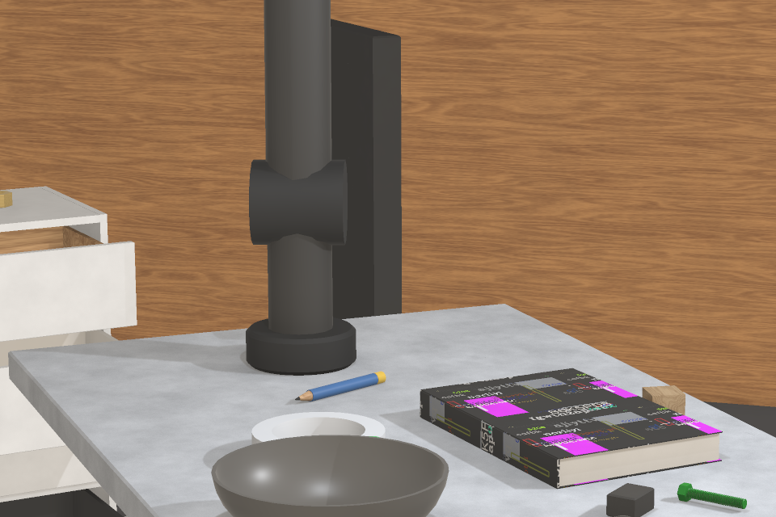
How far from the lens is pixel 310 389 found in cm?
187.7

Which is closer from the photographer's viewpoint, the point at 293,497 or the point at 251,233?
the point at 293,497

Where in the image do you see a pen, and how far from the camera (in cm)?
(343, 387), 189.8 cm

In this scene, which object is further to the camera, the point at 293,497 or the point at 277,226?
the point at 277,226

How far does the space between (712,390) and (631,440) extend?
3104 mm

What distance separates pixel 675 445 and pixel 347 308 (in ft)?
9.807

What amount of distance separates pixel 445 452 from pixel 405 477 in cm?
16.2

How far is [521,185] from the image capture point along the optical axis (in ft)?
15.622

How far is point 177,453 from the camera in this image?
1726mm

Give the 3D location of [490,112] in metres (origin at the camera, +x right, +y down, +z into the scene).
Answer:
(0.231, -0.330, 4.750)

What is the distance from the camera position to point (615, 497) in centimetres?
155.8

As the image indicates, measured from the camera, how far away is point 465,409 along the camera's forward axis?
176.1cm

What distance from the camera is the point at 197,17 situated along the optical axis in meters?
4.915

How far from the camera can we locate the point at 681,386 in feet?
15.561

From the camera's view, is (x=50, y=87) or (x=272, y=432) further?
(x=50, y=87)

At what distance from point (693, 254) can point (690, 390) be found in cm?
31.4

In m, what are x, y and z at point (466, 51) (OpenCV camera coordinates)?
(0.176, -0.467, 4.739)

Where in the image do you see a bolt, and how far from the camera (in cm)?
[710, 497], 158.6 cm

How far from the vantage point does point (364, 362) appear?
6.610 feet
